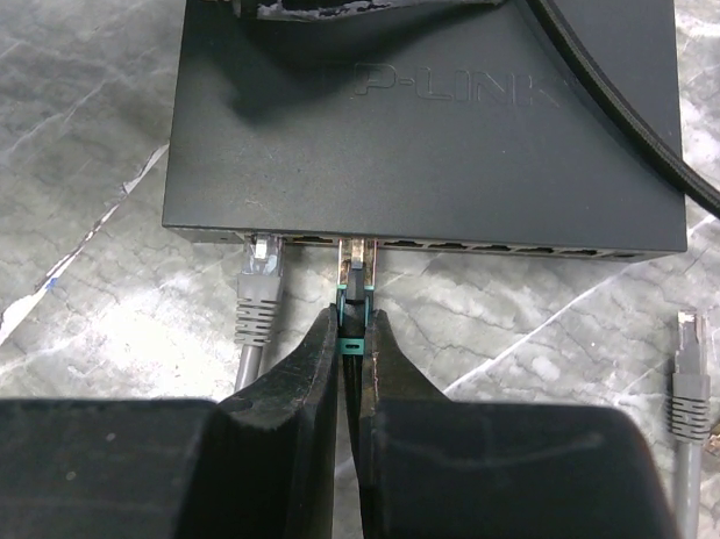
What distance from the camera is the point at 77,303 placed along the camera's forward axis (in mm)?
153

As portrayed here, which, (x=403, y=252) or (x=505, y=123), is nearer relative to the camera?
(x=505, y=123)

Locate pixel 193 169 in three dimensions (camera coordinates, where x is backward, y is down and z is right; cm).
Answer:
(-13.9, -3.0, -5.0)

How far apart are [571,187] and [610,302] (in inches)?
1.96

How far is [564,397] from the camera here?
15.5 centimetres

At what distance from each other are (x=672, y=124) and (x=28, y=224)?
0.703 ft

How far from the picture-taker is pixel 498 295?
15.9cm

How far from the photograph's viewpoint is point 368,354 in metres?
0.103

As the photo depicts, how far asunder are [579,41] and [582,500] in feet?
0.481

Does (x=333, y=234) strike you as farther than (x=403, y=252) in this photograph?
No

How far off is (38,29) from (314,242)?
0.128 metres

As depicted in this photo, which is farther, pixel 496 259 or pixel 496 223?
pixel 496 259

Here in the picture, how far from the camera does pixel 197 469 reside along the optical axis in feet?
0.108

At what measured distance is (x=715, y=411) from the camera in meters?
0.157

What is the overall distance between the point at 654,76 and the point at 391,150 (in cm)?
8.9

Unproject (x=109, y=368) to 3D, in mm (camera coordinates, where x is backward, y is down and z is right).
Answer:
(-151, 33, -82)

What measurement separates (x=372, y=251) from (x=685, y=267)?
0.115 meters

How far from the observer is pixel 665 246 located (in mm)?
137

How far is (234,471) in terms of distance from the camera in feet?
0.134

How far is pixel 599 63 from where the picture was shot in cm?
14.2

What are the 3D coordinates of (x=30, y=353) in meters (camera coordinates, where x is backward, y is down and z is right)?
(-0.151, 0.028, -0.108)
